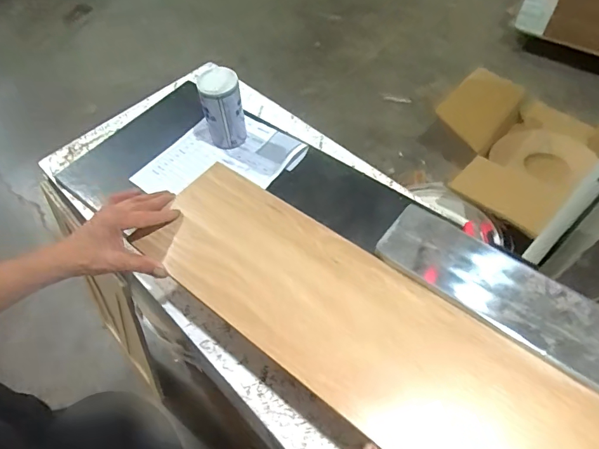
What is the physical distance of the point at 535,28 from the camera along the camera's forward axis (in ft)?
6.383

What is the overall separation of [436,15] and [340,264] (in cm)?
183.7

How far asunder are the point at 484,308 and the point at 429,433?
0.488ft

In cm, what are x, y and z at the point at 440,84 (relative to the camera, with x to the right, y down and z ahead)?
(57.6, -57.5, 179.6)

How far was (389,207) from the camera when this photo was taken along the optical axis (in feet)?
2.281

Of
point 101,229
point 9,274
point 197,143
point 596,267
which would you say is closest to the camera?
point 9,274

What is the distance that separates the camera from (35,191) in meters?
1.995

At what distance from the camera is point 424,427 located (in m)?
0.445

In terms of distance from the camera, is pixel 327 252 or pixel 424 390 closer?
pixel 424 390

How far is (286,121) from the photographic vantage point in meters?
0.891

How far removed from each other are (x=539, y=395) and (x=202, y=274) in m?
0.399

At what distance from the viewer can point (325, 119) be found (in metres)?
2.239

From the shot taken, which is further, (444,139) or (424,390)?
(444,139)

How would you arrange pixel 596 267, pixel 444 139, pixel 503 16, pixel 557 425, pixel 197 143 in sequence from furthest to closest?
pixel 503 16 → pixel 444 139 → pixel 596 267 → pixel 197 143 → pixel 557 425

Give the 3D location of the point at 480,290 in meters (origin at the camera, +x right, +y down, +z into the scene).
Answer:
(0.206, 0.076, 0.504)

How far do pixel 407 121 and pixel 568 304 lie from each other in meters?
1.562

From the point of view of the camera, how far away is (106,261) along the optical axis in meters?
0.527

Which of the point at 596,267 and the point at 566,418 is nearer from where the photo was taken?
the point at 566,418

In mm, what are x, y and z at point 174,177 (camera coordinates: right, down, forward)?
(-235, -87, 802)

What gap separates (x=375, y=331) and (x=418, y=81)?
158.5 centimetres

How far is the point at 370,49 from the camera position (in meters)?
2.079

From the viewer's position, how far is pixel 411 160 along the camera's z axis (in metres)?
1.914

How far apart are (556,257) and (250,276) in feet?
1.412
